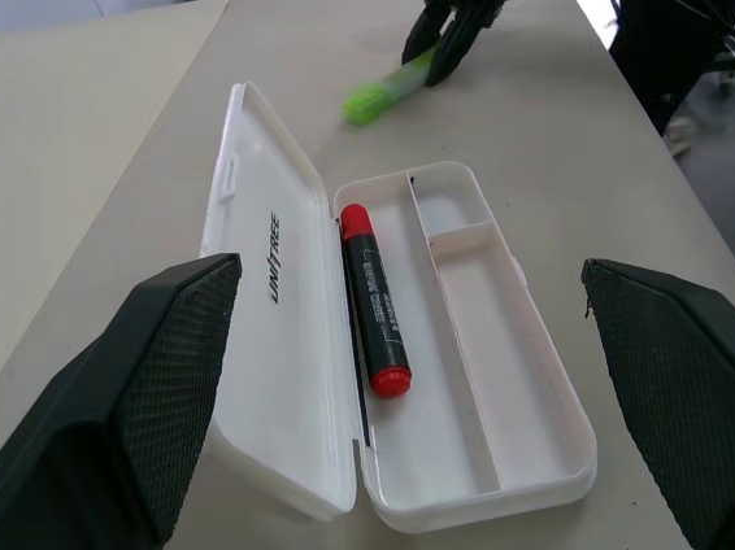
**Locate the green highlighter at pixel (374, 96) first; is the case at pixel (490, 439) on its left or right side in the image? Format: JSON**
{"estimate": "right"}

**in the photo, does the red marker at pixel (383, 349) have to go down or up to get to the case at pixel (490, 439)? Format: JSON**
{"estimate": "down"}

**Depth from the camera, the red marker at pixel (383, 349) as reference: is the green highlighter at pixel (374, 96) farther or closer? Format: JSON**
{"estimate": "farther"}

**Does the green highlighter at pixel (374, 96) lie farther from the camera than the case at pixel (490, 439), or closer to it? Format: JSON**
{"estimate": "farther"}

**Picture-wise, is the case at pixel (490, 439) up or down from the green highlighter at pixel (374, 96)? Format: JSON**
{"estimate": "down"}

